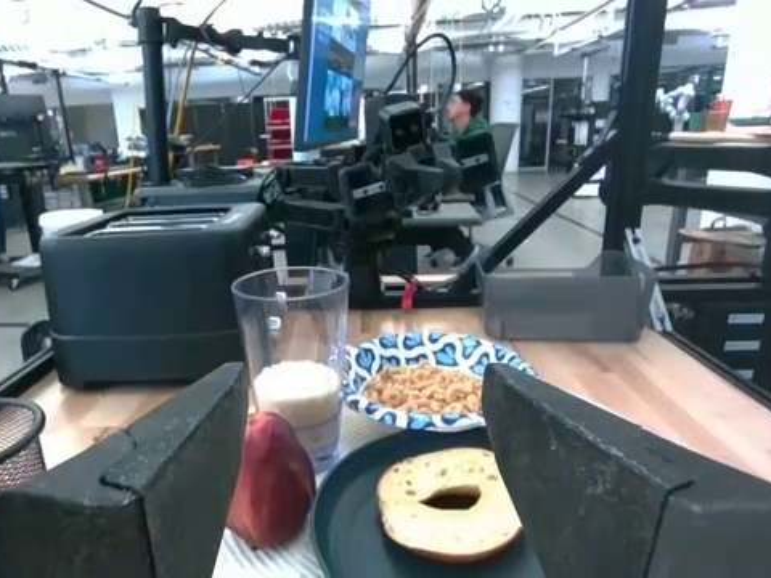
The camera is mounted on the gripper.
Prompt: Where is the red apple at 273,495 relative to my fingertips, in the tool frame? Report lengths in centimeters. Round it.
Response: The fingertips will meet the red apple at 273,495 after a gripper-frame move of 4 cm to the left, 17 cm down and 16 cm forward.

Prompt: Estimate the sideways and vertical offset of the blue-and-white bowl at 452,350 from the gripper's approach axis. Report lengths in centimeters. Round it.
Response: It's 13 cm to the right and 18 cm down.

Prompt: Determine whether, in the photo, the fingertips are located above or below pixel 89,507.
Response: The fingertips appear above pixel 89,507 in the photo.

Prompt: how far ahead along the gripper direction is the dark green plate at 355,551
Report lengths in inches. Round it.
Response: It's 5 in.

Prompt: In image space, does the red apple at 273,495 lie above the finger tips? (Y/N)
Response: N.

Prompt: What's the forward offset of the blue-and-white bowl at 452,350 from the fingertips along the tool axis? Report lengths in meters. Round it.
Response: About 0.39 m along the axis.

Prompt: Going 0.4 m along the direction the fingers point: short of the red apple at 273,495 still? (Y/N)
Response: N

